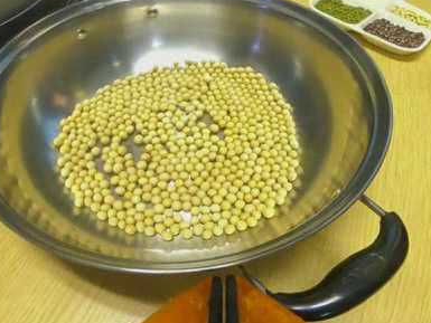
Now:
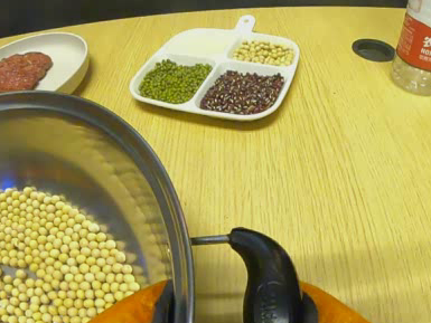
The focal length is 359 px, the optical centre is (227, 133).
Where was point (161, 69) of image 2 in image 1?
[331, 1]
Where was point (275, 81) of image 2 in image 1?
[418, 36]
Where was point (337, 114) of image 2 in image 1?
out of view
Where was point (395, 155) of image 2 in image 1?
out of view
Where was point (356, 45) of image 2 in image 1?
out of view
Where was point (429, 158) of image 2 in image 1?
out of view
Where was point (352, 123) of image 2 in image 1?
out of view
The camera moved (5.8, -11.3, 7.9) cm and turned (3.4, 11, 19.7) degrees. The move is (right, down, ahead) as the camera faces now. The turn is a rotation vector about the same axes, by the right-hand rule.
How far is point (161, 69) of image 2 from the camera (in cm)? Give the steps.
Match in image 1: (331, 1)
Lens distortion: too large to triangulate
Depth ≈ 39.0 cm
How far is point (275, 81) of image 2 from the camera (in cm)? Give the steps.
Match in image 1: (418, 36)
Lens distortion: too large to triangulate
Depth ≈ 35.9 cm
